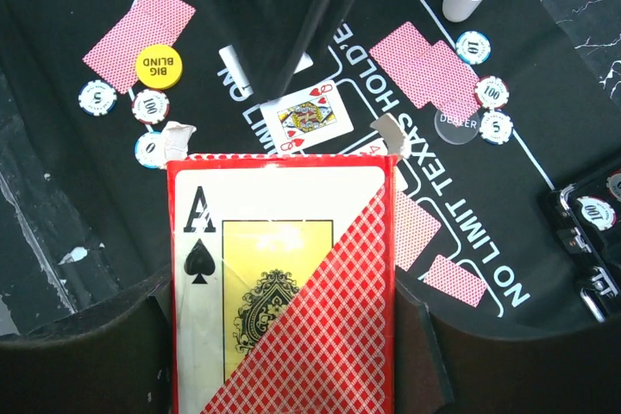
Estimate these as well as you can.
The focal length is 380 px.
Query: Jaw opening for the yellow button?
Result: 2.0 inches
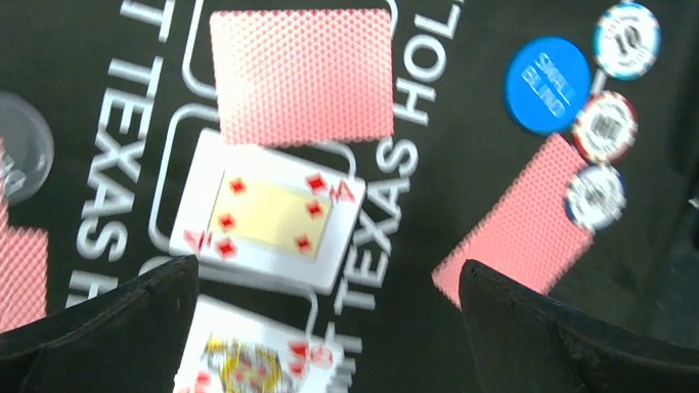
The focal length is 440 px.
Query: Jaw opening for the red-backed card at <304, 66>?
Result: 3.4 inches
